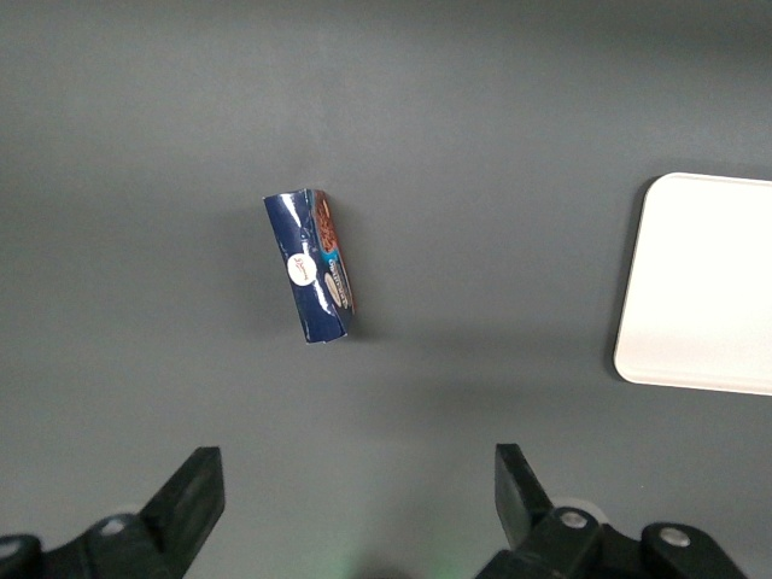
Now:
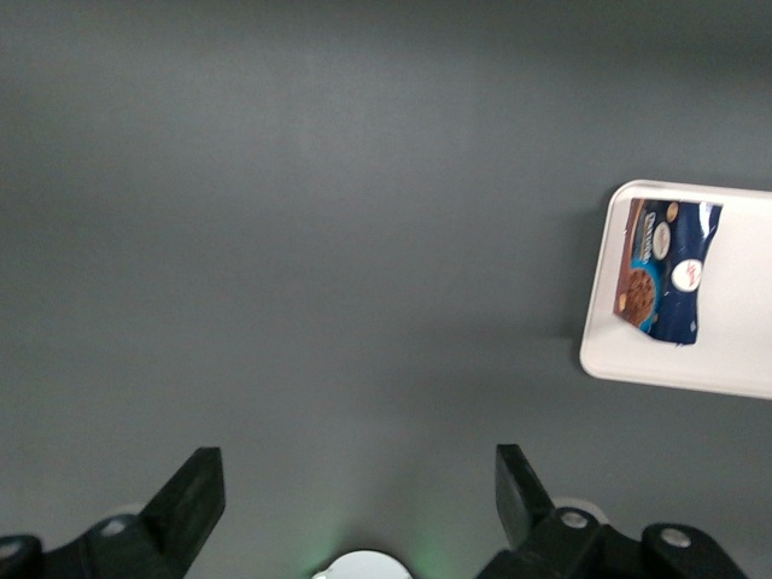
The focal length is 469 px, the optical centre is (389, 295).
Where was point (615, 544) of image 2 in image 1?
on the gripper
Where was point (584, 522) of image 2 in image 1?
on the gripper
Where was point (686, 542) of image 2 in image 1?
on the gripper
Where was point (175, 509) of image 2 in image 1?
on the gripper
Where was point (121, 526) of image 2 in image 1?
on the gripper
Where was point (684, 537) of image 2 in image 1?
on the gripper
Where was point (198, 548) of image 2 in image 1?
on the gripper
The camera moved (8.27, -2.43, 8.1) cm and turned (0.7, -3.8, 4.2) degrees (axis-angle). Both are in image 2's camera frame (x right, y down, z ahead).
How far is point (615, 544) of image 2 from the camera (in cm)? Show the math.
Match in image 1: it moves with the camera, so can't triangulate
Estimated depth ~ 10.1 cm
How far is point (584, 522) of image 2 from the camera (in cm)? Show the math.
Match in image 1: it moves with the camera, so can't triangulate
Estimated depth ~ 10.1 cm
